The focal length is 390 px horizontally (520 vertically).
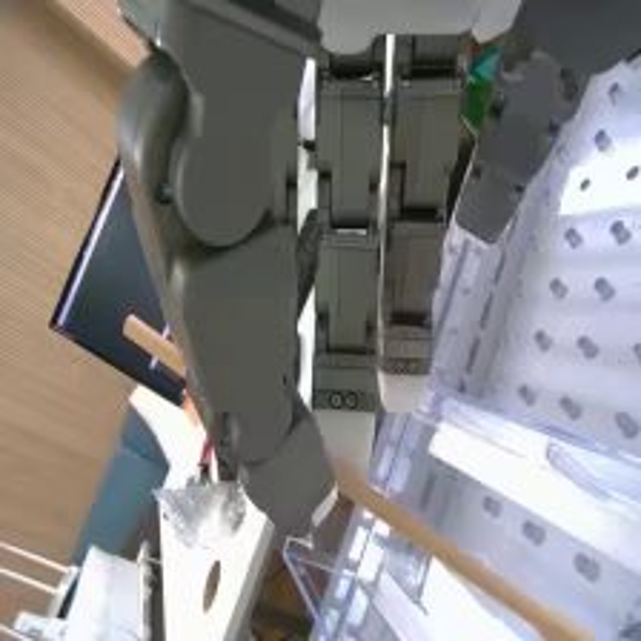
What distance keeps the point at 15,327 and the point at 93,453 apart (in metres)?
0.67

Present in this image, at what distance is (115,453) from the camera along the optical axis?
7.162ft

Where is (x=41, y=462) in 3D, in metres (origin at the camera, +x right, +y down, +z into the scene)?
(-1.593, 0.608, 2.187)

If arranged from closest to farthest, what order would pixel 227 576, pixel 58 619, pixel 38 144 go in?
1. pixel 227 576
2. pixel 58 619
3. pixel 38 144

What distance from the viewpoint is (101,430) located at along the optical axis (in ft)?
7.55

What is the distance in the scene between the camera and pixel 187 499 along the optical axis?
59.1cm

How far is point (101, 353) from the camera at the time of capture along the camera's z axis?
84.6 centimetres

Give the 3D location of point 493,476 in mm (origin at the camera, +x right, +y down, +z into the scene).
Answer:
(90, 63, 208)

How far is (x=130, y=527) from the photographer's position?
2189mm

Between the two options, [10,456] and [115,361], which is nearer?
[115,361]

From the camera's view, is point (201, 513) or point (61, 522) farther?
point (61, 522)

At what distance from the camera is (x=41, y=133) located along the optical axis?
212.5 centimetres

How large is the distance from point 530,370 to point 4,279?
2600mm

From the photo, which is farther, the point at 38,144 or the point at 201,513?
the point at 38,144

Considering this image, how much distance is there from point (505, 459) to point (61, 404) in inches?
101.62

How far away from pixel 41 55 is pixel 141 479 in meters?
1.83

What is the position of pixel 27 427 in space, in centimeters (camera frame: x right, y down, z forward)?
(-164.7, 45.4, 215.2)

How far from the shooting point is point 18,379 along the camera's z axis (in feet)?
6.97

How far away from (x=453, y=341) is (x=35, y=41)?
106.46 inches

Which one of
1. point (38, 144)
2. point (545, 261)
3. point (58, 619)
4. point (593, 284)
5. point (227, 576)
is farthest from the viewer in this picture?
point (38, 144)

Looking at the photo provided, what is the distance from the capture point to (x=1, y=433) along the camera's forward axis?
2.11 m

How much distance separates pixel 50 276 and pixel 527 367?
253.4 centimetres

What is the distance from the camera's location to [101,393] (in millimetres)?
2292
